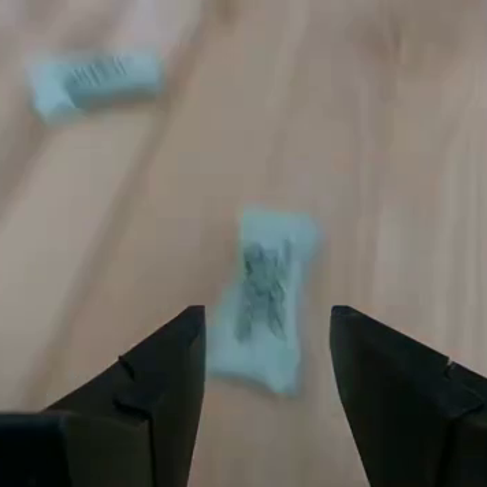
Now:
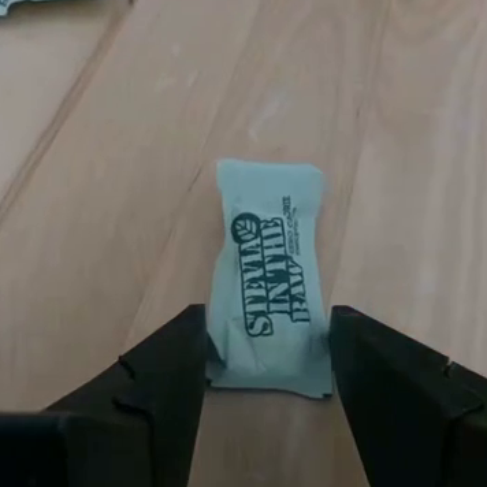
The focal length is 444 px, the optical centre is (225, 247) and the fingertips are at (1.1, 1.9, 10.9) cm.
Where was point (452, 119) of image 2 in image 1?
[453, 187]
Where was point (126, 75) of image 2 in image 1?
[181, 153]
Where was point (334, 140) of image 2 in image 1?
[354, 203]
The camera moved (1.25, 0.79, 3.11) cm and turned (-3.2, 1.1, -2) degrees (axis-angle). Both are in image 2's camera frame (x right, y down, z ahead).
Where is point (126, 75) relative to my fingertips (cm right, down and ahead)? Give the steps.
Same point in image 1: (181, 153)
Lens distortion: small
Corrected for the turn = (181, 153) rotated by (3.2, -1.1, 2) degrees = (176, 125)
Parallax in x = 176 - 126 = 50 px
Pixels from centre = 176 - 225 = -49 px
Depth = (focal length * move right - pixels from centre * move ahead) / parallax = (444 * 1.25 - (-49) * 3.11) / 50 = (555 - (-152.39)) / 50 = 707.39 / 50 = 14.1 cm
Right of the camera = (x - centre x) * depth / focal length = (126 - 225) * 14.1 / 444 = -3.1 cm
Down from the camera = (y - centre y) * depth / focal length = (75 - 247) * 14.1 / 444 = -5.5 cm
Offset = (right, down, depth) - fingertips = (-3.1, -5.5, 14.1) - (1.1, 1.9, 10.9) = (-4.2, -7.4, 3.2) cm
Between the fingers? no
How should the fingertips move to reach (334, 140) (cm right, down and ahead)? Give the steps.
Same point in image 1: (354, 203)
Lens distortion: small
Corrected for the turn = (354, 203) rotated by (3.2, -1.1, 2) degrees = (348, 183)
Parallax in y = 183 - 140 = 43 px
Pixels from centre = 183 - 247 = -64 px
Depth = (focal length * move down - pixels from centre * move ahead) / parallax = (444 * 0.79 - (-64) * 3.11) / 43 = (350.76 - (-199.04)) / 43 = 549.8 / 43 = 12.8 cm
Right of the camera = (x - centre x) * depth / focal length = (334 - 225) * 12.8 / 444 = 3.1 cm
Down from the camera = (y - centre y) * depth / focal length = (140 - 247) * 12.8 / 444 = -3.1 cm
Offset = (right, down, depth) - fingertips = (3.1, -3.1, 12.8) - (1.1, 1.9, 10.9) = (2.0, -5.0, 1.9) cm
Between the fingers? no
